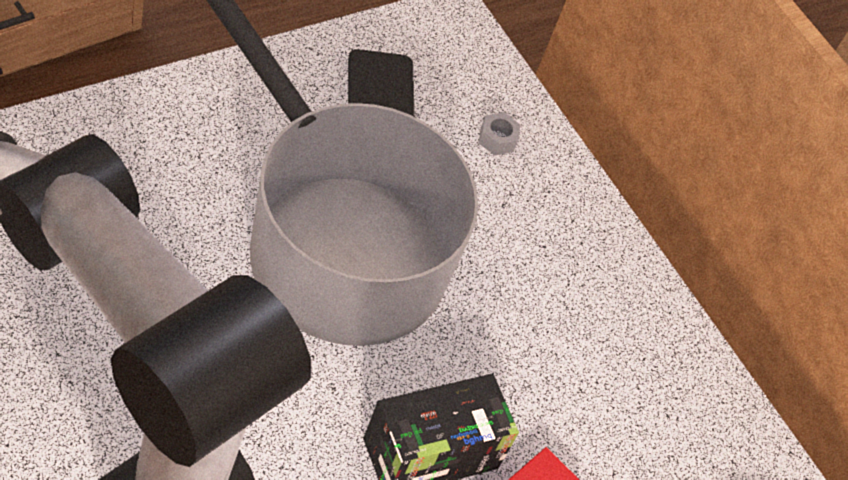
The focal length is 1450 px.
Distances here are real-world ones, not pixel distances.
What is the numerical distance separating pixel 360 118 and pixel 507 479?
365 millimetres

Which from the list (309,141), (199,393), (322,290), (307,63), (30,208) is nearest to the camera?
(199,393)

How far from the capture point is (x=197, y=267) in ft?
4.455

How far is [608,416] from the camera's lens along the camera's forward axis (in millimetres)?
1360

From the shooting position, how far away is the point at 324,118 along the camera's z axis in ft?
4.461

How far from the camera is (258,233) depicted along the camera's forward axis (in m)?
1.315

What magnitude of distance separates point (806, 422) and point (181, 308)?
3.334 feet

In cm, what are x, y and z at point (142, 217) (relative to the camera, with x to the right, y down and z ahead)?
(-26.8, -2.1, 137.7)

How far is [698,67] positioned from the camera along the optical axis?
5.357 feet

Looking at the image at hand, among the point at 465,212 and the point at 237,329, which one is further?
the point at 465,212

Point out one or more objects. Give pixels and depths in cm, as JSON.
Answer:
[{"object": "pot", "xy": [354, 210], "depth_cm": 142.9}]

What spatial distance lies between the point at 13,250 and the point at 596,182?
0.595 m

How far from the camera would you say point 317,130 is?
1.370m

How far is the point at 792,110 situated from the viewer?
1.521 metres

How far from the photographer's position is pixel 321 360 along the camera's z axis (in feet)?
4.360

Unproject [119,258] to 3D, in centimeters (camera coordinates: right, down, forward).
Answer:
(-20.2, 1.2, 95.7)

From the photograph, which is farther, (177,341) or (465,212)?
(465,212)

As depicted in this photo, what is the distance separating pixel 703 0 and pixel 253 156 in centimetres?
53.1
